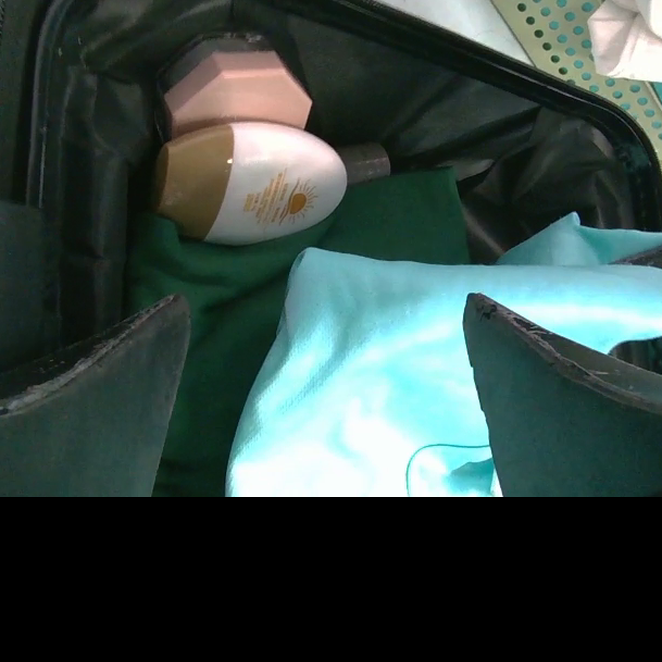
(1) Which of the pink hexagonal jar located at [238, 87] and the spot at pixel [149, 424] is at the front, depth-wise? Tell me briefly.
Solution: Looks like the spot at pixel [149, 424].
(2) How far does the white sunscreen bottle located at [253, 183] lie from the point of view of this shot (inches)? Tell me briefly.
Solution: Around 7.8 in.
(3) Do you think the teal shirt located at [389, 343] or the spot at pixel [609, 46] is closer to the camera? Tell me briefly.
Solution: The teal shirt located at [389, 343].
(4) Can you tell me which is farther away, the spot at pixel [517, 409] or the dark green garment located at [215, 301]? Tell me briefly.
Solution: The dark green garment located at [215, 301] is more distant.
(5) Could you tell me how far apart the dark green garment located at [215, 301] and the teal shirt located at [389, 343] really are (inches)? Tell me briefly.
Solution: 2.9 in or so.
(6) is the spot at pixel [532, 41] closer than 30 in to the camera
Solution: Yes.
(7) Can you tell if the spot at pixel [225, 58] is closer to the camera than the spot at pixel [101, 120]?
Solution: No.
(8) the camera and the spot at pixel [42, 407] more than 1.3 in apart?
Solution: Yes.
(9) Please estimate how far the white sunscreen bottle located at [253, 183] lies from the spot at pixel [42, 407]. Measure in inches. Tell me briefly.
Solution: About 5.4 in.
